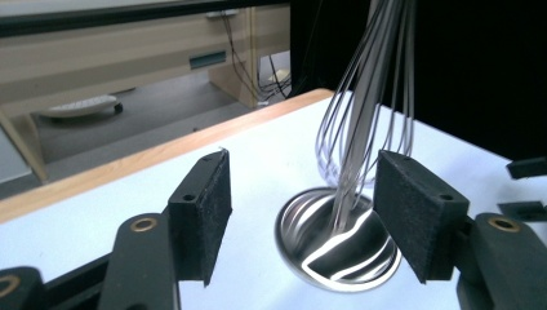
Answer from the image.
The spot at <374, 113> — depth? 23.0 centimeters
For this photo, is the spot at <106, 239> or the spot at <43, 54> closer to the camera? The spot at <106, 239>
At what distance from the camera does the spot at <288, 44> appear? 177.0 centimeters
